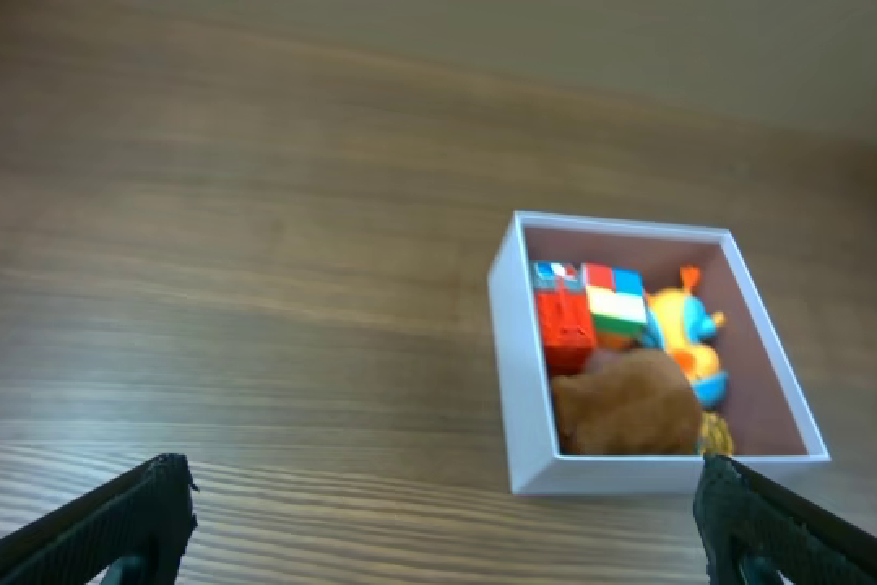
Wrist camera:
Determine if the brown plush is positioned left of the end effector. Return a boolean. False
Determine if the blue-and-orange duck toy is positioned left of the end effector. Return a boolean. False
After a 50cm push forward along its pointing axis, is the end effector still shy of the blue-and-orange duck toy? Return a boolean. False
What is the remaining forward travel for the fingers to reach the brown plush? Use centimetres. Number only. 20.9
